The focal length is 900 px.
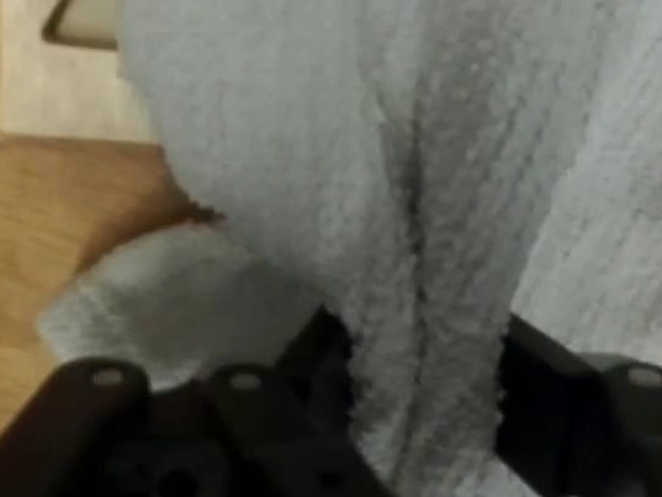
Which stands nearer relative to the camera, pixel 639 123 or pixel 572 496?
pixel 572 496

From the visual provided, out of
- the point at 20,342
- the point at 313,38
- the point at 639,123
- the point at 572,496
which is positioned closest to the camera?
the point at 572,496

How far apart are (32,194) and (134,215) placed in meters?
0.024

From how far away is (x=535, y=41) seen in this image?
6.03 inches

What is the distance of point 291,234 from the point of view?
0.163 m

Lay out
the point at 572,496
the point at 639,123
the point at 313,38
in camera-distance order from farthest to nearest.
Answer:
the point at 639,123
the point at 313,38
the point at 572,496

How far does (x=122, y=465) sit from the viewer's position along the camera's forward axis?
10.6 cm

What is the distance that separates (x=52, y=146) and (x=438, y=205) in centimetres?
9.2

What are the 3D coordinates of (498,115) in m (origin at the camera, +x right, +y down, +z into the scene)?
(0.028, -0.022, 0.153)

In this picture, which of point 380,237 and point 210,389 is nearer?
point 210,389

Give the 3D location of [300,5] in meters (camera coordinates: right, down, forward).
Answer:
(-0.005, -0.041, 0.153)

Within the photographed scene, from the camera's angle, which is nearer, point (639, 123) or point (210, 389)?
point (210, 389)

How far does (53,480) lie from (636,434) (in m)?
0.068

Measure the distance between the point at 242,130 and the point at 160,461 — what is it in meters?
0.071

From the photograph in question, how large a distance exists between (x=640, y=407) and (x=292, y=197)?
6.8 centimetres

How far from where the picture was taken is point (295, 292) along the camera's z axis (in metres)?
0.174

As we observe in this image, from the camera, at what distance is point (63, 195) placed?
202 millimetres

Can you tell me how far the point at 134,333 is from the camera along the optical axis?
0.176 meters

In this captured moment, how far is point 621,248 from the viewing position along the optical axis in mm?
183

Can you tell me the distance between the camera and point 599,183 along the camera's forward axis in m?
0.179

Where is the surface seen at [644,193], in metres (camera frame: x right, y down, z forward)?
(0.059, -0.011, 0.180)

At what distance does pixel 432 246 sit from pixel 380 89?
2.8 cm

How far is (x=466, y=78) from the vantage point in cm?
15.2
